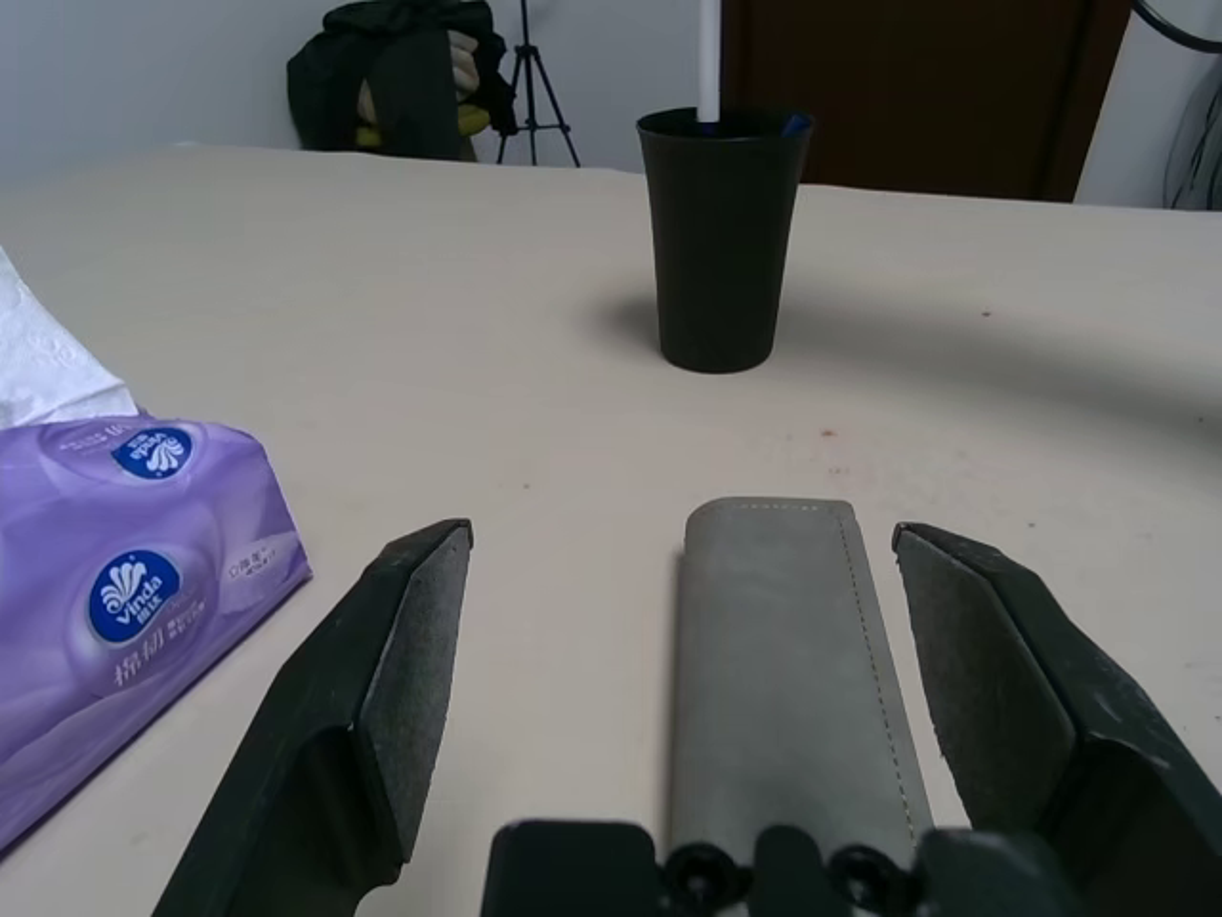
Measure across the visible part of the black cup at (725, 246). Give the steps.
Real span ≈ 13.1 cm
Edges: (725, 111), (725, 371)
Apparent span = 371 - 111 = 260 px
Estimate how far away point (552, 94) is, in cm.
227.7
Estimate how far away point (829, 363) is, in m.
0.39
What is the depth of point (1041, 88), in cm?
166.5
